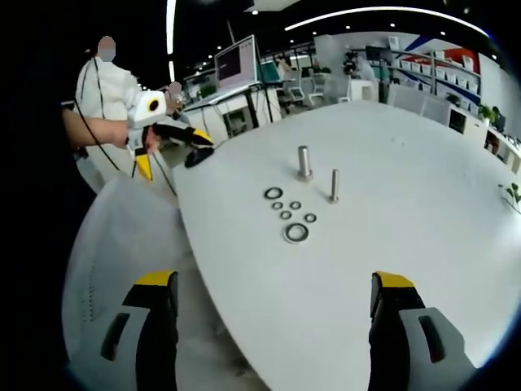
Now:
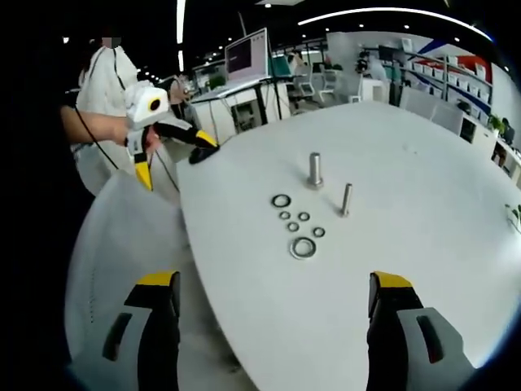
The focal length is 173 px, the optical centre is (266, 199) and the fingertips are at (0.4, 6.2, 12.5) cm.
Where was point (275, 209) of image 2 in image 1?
[268, 201]
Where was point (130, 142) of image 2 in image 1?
[131, 141]
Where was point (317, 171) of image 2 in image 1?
[306, 163]
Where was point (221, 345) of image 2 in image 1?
[228, 349]
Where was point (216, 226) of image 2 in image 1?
[214, 221]
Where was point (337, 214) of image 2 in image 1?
[327, 201]
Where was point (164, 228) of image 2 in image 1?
[163, 227]
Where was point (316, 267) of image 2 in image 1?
[309, 252]
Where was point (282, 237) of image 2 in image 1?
[275, 225]
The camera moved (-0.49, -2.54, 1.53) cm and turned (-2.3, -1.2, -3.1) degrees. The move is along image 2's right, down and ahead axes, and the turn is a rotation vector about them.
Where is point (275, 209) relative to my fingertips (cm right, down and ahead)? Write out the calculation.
Match in image 1: (268, 201)
Lens distortion: small
With the camera's turn undone = (268, 201) rotated by (2.3, 1.2, 3.1) degrees = (272, 194)
Parallax in y = 194 − 209 = -15 px
Pixels from centre = 194 − 199 = -5 px
Depth = (focal length × move down − pixels from centre × move ahead) / parallax = (173 × (-2.54) − (-5) × 1.53) / (-15) = (-439.42 − (-7.65)) / (-15) = -431.77 / (-15) = 28.8 cm
Right of the camera = (x − centre x) × depth / focal length = (275 − 266) × 28.8 / 173 = 1.5 cm
Down from the camera = (y − centre y) × depth / focal length = (209 − 199) × 28.8 / 173 = 1.7 cm
From the fingertips = (right, down, depth) − fingertips = (1.5, 1.7, 28.8) − (0.4, 6.2, 12.5) = (1.1, -4.5, 16.3) cm
Between the fingers? no
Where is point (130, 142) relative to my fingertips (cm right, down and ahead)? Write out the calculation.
Match in image 1: (131, 141)
Lens distortion: too large to triangulate
Depth ≈ 19.5 cm
Right of the camera ≈ -20.9 cm
Down from the camera ≈ -8.8 cm
From the fingertips = (right, down, depth) − fingertips = (-20.9, -8.8, 19.5) − (0.4, 6.2, 12.5) = (-21.3, -15.0, 7.0) cm
Between the fingers? no
